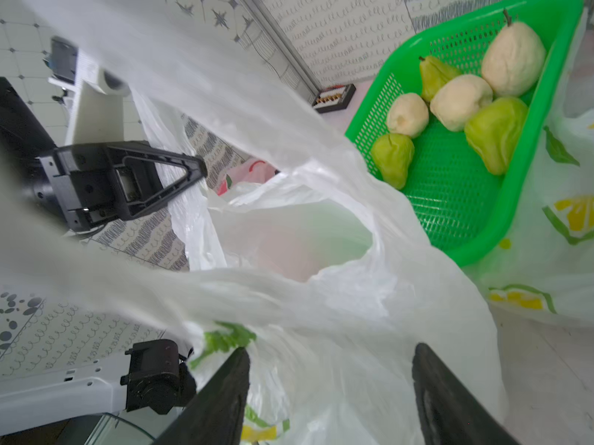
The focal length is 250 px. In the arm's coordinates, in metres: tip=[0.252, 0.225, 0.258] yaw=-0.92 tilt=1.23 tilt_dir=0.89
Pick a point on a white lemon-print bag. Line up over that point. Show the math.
White lemon-print bag: at (589, 258)
Where the gripper would land: (463, 410)
Error right in the image ≈ 0.142 m
Error up in the image ≈ 0.092 m
Image right, in the arm's axes = (cos(yaw), sin(yaw)) = (cos(-0.92), sin(-0.92)) = (0.606, -0.796)
Image up, in the arm's axes = (-sin(yaw), cos(yaw)) = (0.796, 0.606)
Move = error right × image right + error up × image up = 0.142 × (0.606, -0.796) + 0.092 × (0.796, 0.606) = (0.159, -0.057) m
Goal = tip + move = (0.252, 0.225) + (0.159, -0.057) = (0.411, 0.168) m
Distance to move = √(0.159² + (-0.057)²) = 0.169 m
Already lined up (within 0.02 m)? 0.169 ≥ 0.02, so no
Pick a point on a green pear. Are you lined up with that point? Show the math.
Green pear: at (438, 73)
Where the gripper would land: (463, 410)
Error right in the image ≈ 0.109 m (measured in the arm's xy plane; from this camera angle, the point appears left of the landing spot)
Error up in the image ≈ 0.405 m
Image right, in the arm's axes = (cos(yaw), sin(yaw)) = (cos(-0.92), sin(-0.92)) = (0.606, -0.796)
Image up, in the arm's axes = (-sin(yaw), cos(yaw)) = (0.796, 0.606)
Move = error right × image right + error up × image up = 0.109 × (0.606, -0.796) + 0.405 × (0.796, 0.606) = (0.388, 0.159) m
Goal = tip + move = (0.252, 0.225) + (0.388, 0.159) = (0.640, 0.384) m
Distance to move = √(0.388² + 0.159²) = 0.419 m
Lined up (within 0.02 m)? 0.419 ≥ 0.02, so no
